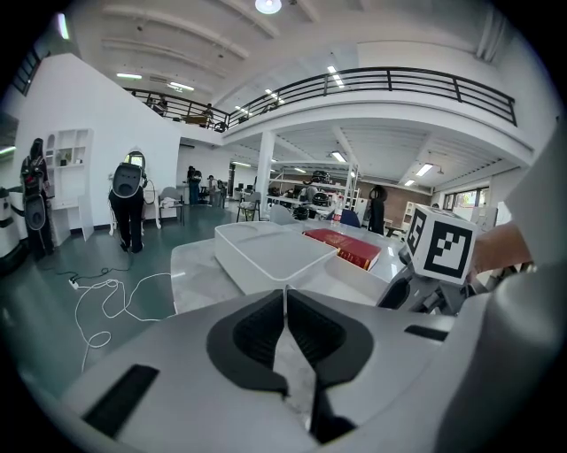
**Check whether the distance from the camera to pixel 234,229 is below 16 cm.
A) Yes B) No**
B

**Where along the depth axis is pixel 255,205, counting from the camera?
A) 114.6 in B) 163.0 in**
A

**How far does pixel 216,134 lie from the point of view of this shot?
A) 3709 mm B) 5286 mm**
A

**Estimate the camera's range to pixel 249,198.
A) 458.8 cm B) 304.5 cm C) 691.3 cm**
B

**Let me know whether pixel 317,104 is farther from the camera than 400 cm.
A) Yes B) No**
B

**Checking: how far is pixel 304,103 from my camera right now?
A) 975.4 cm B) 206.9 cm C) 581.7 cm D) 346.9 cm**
B

